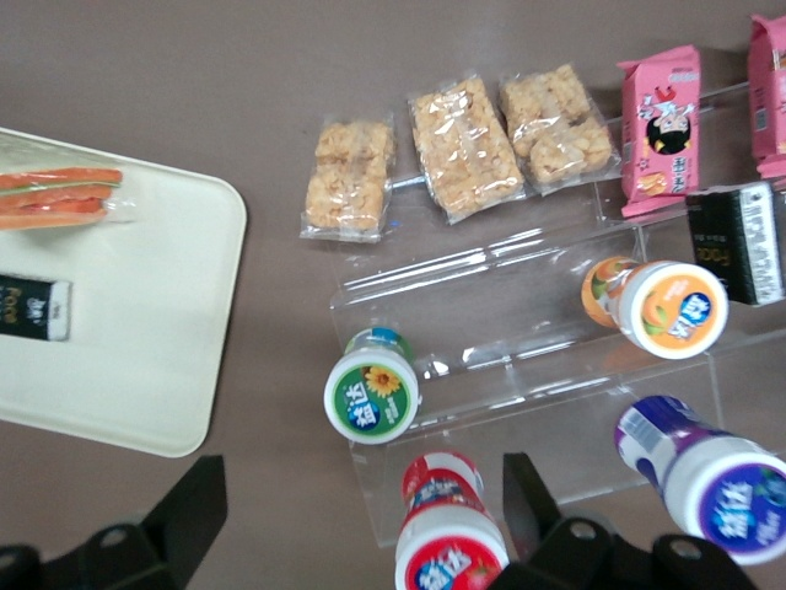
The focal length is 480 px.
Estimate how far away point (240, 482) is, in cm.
46.0
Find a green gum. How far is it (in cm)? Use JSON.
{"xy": [370, 391], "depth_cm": 27.1}
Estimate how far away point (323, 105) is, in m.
0.415
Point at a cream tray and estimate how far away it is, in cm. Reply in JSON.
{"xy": [136, 320], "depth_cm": 44.0}
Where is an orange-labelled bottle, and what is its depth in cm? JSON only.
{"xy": [657, 306], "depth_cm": 26.2}
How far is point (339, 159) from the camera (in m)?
0.387
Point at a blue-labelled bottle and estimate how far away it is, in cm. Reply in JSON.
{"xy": [708, 472], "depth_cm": 21.1}
